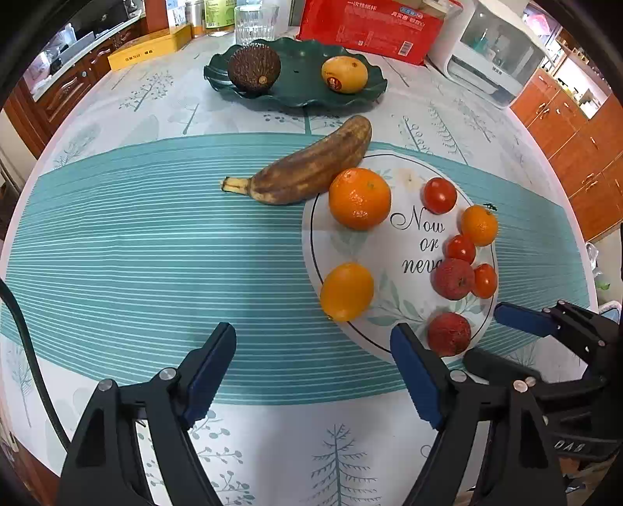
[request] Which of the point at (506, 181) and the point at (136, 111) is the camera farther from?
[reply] the point at (506, 181)
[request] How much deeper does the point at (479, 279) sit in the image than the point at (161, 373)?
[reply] roughly 9.4 cm
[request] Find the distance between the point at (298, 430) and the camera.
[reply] roughly 12.7 cm
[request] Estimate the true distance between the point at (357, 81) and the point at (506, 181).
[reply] roughly 26.3 cm
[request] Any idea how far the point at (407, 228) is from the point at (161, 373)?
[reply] roughly 19.5 cm
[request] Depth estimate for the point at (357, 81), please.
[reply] roughly 21.4 cm
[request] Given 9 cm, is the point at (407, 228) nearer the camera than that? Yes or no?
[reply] no
